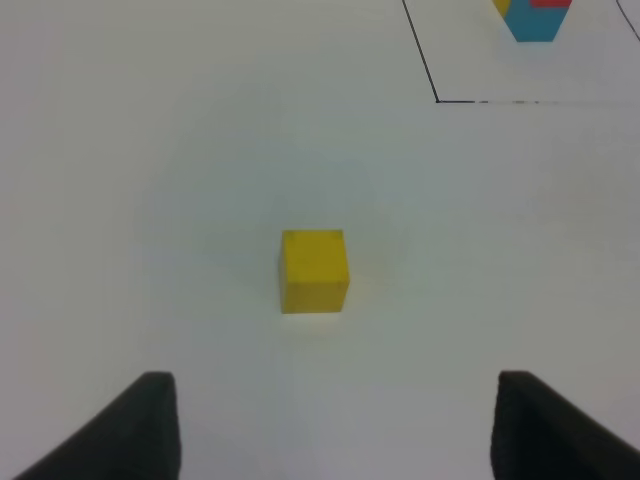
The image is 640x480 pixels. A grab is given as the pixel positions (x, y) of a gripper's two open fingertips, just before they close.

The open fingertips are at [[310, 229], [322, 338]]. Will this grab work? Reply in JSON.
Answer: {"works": true}

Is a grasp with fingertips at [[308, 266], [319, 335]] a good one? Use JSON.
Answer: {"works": false, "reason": "finger_hits_object"}

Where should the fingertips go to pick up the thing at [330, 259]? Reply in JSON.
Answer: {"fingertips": [[263, 280], [357, 280]]}

